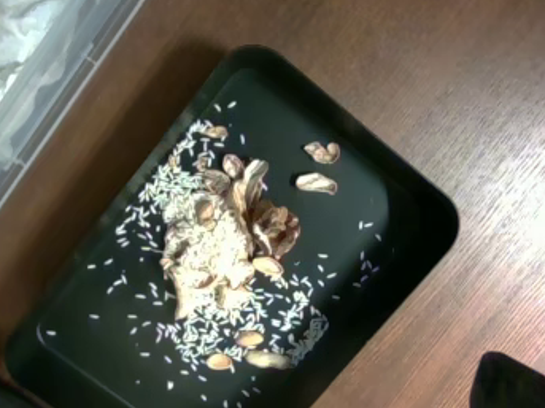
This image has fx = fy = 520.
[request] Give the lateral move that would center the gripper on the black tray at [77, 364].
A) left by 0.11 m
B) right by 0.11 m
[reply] A
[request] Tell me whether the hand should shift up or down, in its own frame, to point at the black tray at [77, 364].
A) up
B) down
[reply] B
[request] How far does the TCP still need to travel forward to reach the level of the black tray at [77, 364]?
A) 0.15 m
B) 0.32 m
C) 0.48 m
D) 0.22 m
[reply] D
